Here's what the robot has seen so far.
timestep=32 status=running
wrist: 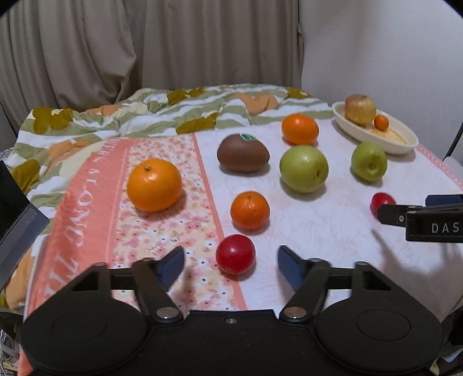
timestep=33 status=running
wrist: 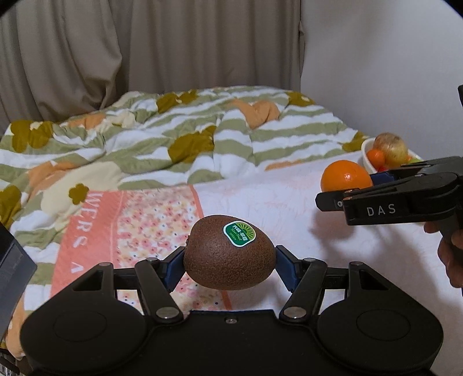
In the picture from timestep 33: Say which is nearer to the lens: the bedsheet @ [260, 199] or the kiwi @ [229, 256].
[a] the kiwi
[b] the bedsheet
a
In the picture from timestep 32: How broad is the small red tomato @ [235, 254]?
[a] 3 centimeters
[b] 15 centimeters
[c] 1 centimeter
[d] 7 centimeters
a
